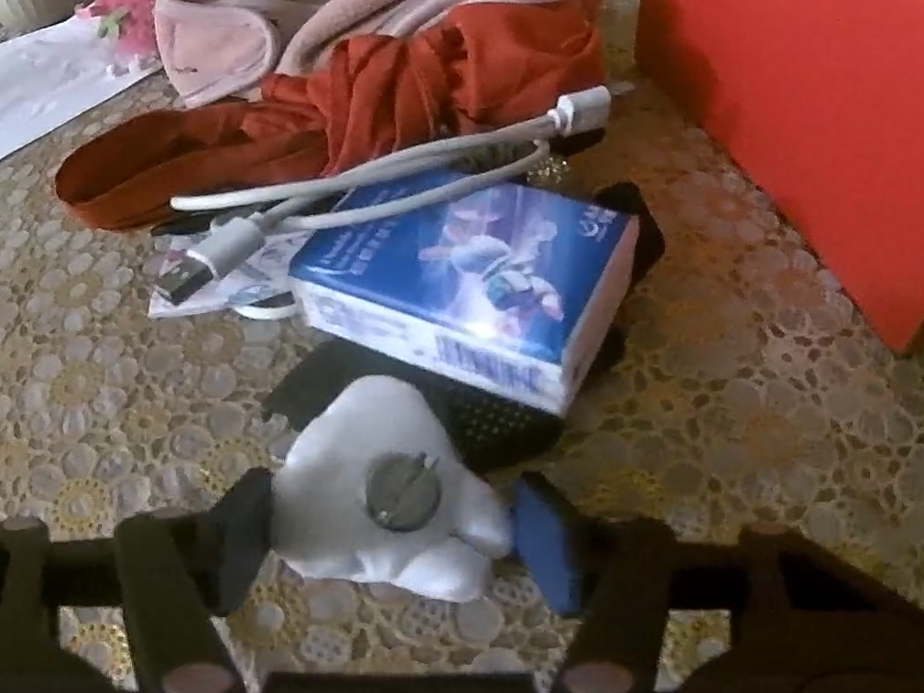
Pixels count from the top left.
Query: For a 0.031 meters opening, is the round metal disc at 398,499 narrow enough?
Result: Yes
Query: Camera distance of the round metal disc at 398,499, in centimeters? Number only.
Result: 13.4
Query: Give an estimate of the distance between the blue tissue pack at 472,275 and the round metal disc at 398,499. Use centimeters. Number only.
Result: 5.3
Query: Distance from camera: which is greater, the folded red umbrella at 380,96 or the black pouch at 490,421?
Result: folded red umbrella
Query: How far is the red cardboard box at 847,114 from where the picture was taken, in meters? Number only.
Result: 0.186
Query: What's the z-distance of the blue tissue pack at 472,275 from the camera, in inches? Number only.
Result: 6.1
